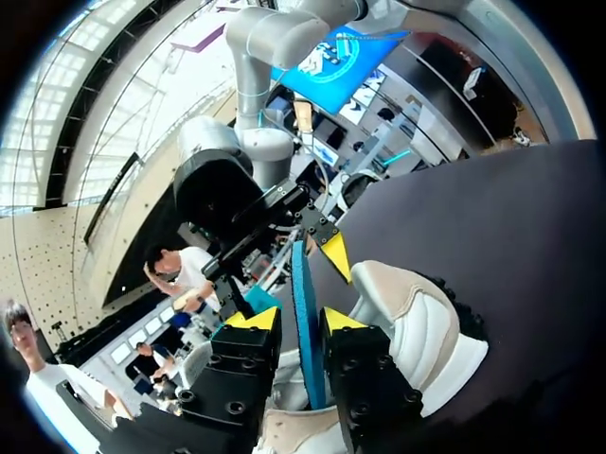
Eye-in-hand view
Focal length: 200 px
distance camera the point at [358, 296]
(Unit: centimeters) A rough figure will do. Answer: 34cm
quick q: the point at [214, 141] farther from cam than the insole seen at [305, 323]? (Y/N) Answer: Y
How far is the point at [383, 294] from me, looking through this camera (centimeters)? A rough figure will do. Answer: 10cm
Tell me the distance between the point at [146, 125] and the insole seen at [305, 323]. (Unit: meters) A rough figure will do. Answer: 6.66m
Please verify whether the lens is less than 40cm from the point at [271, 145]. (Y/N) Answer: Y
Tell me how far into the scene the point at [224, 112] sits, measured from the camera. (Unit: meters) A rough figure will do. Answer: 4.63m
